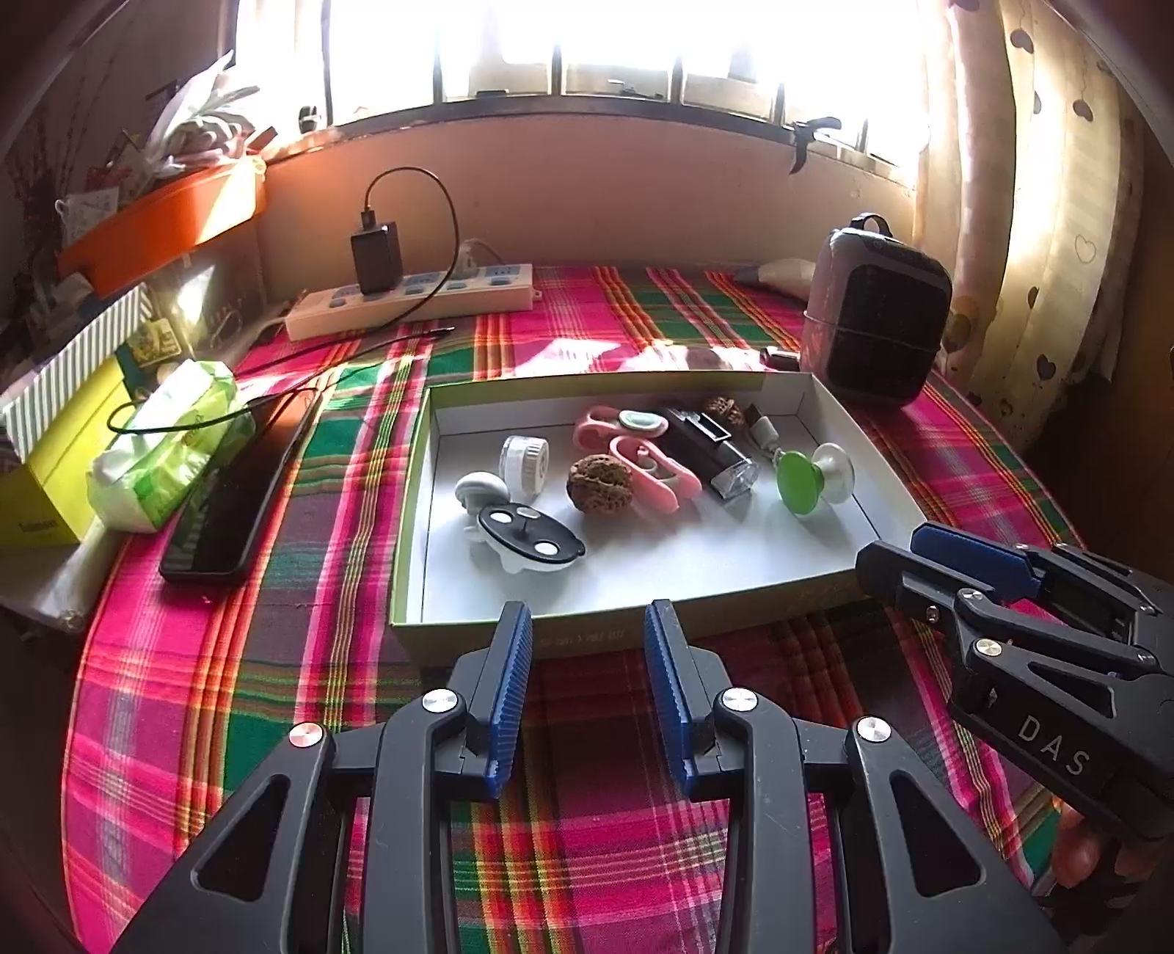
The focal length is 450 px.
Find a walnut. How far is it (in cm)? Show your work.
Position in the image: (596, 481)
Opposite edges: (566, 484), (631, 484)
Apparent size = 631 − 566 = 65 px
Actual size ≈ 3.0 cm
Depth = focal length × actual size ÷ apparent size = 450 × 3.0 ÷ 65 = 20.8 cm
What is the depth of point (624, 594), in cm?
18.9
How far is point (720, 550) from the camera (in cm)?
20.7
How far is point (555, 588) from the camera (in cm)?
18.9
